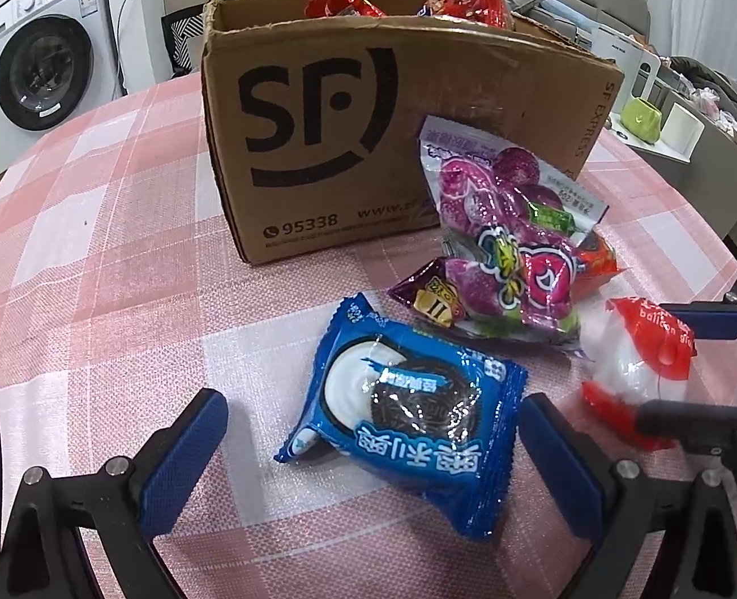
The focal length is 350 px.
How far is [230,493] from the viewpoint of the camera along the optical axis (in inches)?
5.02

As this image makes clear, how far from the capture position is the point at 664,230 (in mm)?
272

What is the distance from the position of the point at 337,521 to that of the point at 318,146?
6.35 inches

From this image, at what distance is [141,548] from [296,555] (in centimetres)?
9.5

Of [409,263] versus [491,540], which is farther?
[409,263]

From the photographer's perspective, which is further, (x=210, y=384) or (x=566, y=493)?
(x=210, y=384)

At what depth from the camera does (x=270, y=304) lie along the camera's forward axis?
0.189 m

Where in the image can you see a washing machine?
(42, 68)

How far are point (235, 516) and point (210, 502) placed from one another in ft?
0.042

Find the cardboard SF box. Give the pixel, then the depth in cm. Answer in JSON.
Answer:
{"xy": [381, 136], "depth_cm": 14.7}

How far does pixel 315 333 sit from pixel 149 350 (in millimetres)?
97

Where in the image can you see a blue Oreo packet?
(410, 424)

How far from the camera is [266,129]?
0.412 feet

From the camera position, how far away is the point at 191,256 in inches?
8.09

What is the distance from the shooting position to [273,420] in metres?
0.150

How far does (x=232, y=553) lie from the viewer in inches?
4.36

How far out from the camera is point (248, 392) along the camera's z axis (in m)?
0.158

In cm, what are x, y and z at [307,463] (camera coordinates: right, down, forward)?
(-2.7, 7.2, 14.0)

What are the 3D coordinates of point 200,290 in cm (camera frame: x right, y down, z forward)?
(-10.0, -0.5, 19.1)

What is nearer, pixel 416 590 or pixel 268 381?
pixel 416 590
